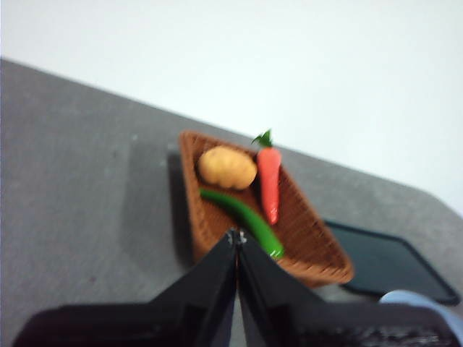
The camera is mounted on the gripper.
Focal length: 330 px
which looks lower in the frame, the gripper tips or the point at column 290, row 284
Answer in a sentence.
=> In the frame, the point at column 290, row 284 appears lower than the gripper tips.
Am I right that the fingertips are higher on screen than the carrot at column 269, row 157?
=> No.
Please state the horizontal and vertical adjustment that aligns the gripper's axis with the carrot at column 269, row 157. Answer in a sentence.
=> In the end effector's frame, pointing the fingers straight at the carrot at column 269, row 157 calls for a shift of 54 millimetres to the right and 93 millimetres down.
